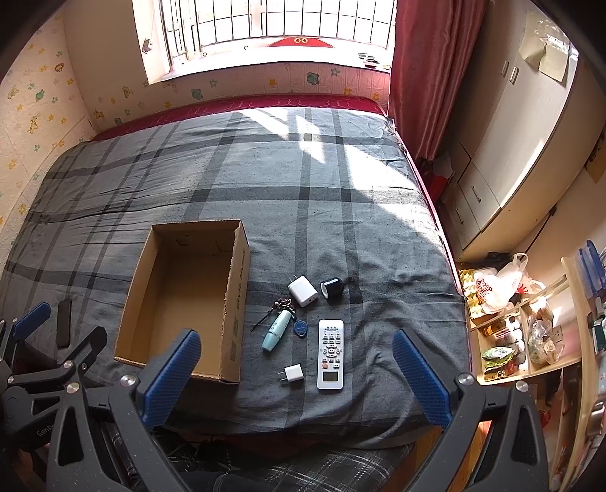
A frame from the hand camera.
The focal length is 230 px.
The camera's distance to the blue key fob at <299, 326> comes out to 449mm.
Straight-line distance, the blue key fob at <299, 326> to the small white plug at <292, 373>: 98mm.
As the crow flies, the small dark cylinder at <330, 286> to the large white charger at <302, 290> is 58mm.
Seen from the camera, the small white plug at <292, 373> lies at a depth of 384mm.
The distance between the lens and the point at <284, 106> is 994mm.
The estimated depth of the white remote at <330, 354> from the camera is 411mm.
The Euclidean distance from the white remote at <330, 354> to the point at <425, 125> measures 1252mm.
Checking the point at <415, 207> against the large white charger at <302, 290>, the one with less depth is the large white charger at <302, 290>.
